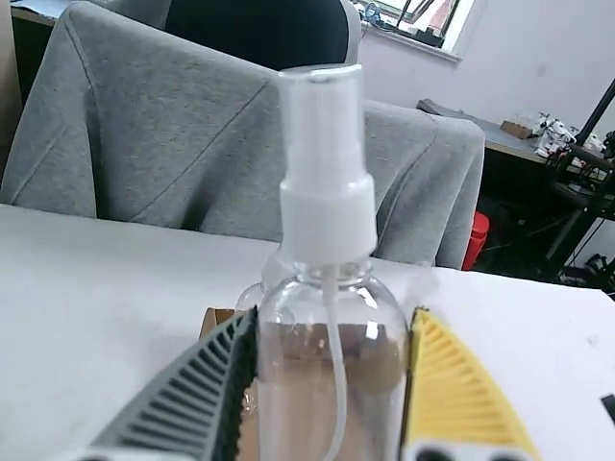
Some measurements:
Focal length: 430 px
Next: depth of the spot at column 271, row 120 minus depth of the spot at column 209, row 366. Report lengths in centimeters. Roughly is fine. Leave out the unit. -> 41
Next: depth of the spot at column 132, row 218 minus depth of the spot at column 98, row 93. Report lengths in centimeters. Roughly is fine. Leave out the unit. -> 8
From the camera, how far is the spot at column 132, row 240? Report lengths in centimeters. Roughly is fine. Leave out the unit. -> 48
